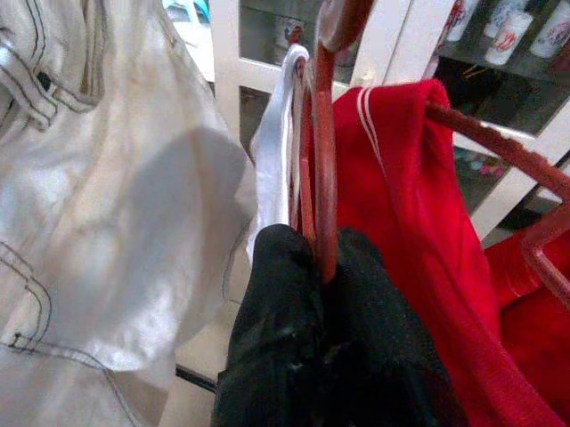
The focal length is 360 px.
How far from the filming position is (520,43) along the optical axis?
0.65 meters

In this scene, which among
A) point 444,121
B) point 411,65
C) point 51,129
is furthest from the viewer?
point 411,65

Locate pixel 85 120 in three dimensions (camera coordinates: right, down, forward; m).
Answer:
(-0.128, -0.057, 0.225)

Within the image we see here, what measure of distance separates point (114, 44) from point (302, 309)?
254 mm

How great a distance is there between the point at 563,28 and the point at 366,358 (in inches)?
31.08

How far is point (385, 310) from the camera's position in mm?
64

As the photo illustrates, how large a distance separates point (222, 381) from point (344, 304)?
25 millimetres

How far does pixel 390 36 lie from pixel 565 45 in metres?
0.32

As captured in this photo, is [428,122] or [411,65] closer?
[428,122]

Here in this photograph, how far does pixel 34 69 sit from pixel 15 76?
0.037ft

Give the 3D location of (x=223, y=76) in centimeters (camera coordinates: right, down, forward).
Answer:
(-13.2, -28.3, 75.3)

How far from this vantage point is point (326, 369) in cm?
6.2

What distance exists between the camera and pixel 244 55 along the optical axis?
718mm

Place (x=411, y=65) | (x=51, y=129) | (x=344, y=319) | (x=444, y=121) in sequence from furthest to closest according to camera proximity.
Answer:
(x=411, y=65) → (x=51, y=129) → (x=444, y=121) → (x=344, y=319)

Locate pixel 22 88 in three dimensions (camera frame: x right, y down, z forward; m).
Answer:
(-0.125, -0.058, 0.168)

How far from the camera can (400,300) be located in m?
0.07

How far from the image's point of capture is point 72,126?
0.21 metres

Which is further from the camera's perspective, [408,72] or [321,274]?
[408,72]

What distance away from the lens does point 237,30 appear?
676 mm

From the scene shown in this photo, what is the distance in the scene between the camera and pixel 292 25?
2.276 ft

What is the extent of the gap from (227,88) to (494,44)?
1.689ft

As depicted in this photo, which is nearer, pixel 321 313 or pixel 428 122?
pixel 321 313

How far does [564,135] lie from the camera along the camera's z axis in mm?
662
